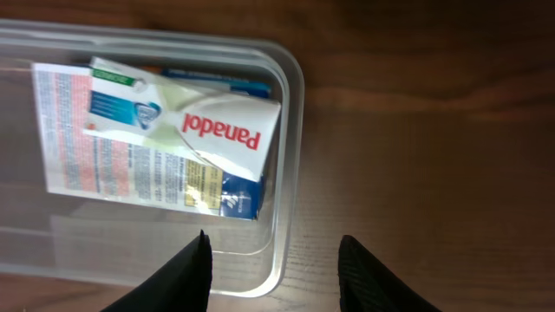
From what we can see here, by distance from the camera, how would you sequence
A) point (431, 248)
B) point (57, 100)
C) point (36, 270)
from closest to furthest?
1. point (57, 100)
2. point (431, 248)
3. point (36, 270)

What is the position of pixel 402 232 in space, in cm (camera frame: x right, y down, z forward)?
(11.1, 6.8, 24.3)

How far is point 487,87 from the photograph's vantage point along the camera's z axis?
21.3 centimetres

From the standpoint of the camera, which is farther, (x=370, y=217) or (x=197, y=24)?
(x=370, y=217)

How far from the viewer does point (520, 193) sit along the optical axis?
0.753ft

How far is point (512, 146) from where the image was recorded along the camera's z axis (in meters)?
0.221

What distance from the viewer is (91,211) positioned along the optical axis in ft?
0.841

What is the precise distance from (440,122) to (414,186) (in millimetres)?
56

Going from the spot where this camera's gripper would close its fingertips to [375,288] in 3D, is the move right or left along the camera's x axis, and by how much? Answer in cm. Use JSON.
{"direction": "right", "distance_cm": 2.3}

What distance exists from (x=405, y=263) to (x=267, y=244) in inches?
4.88

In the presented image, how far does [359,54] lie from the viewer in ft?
0.700

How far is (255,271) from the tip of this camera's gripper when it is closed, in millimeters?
182

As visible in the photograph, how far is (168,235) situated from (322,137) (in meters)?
0.164

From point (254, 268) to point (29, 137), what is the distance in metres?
0.231

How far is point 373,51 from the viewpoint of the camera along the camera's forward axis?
8.36 inches

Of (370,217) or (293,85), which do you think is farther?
(370,217)

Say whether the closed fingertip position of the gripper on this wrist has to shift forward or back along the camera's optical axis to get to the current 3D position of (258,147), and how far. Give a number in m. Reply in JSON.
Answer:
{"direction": "forward", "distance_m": 0.095}

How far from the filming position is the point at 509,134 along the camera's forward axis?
21.9 cm

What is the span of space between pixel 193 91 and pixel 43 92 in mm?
125

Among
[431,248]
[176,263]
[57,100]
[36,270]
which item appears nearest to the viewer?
[176,263]

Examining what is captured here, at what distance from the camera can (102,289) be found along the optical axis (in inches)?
10.83

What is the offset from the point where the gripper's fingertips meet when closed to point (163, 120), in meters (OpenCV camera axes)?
(-0.072, -0.057, 0.087)

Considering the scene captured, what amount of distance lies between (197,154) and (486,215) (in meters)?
0.241

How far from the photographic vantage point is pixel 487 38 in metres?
0.206

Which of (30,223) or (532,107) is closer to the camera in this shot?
(532,107)

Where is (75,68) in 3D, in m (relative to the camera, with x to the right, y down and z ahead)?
(-0.142, -0.061, 0.198)

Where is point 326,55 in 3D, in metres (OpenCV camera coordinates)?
(0.039, -0.076, 0.215)
